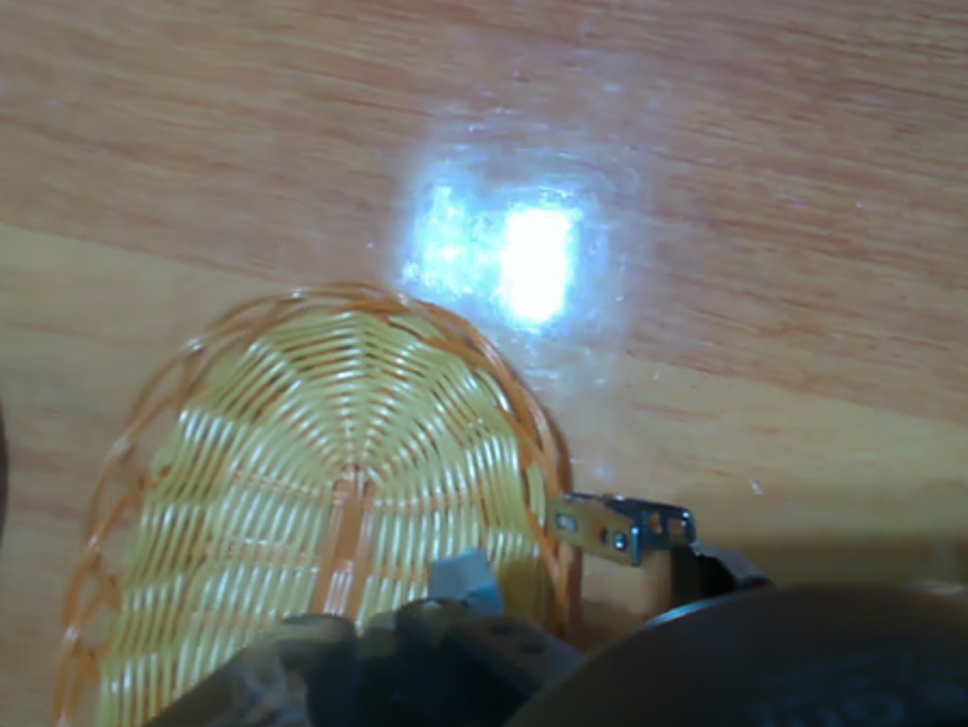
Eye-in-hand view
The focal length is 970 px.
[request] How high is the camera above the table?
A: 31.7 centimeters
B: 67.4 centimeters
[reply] A
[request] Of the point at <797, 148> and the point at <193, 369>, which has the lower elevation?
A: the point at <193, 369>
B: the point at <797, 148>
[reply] B
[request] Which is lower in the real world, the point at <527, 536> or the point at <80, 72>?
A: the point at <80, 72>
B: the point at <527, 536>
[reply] A
